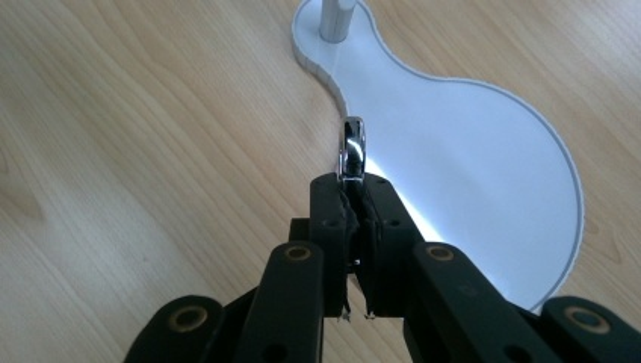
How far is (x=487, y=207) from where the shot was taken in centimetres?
21.8

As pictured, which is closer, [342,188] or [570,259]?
[342,188]

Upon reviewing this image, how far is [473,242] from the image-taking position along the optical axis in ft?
0.70

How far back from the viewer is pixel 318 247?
7.5 centimetres

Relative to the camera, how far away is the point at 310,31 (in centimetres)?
22.6

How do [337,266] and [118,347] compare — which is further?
[118,347]

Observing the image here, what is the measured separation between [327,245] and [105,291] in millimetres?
202

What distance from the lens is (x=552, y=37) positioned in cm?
24.8

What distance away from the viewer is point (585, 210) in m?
0.23

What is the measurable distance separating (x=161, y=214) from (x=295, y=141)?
0.337ft

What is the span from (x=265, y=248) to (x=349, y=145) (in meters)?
0.14

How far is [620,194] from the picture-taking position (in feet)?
0.77

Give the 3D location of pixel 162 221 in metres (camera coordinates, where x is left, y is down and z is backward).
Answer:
(0.105, 0.027, -0.219)

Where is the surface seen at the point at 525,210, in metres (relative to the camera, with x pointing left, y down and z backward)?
(-0.138, 0.020, -0.219)

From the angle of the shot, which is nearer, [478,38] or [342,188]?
[342,188]

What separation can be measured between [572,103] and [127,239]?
0.33 m

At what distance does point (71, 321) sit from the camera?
0.21 meters
